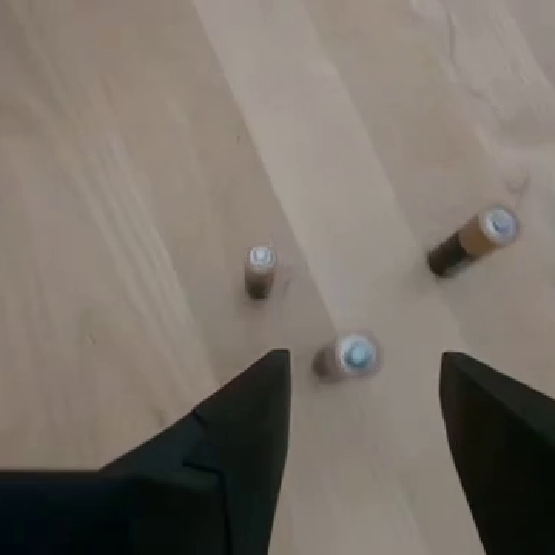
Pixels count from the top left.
Query: If a laser pointer's dot moved from the small battery @ x=489, y=232 to the copper-coloured battery @ x=262, y=259 on a screen displaying this picture, would it travel left or right?
A. left B. right
Result: A. left
Query: On a mirror-reversed display of this view, which side of the copper-coloured battery @ x=262, y=259 would the small battery @ x=489, y=232 show up on, left or right?
A. right B. left
Result: B. left
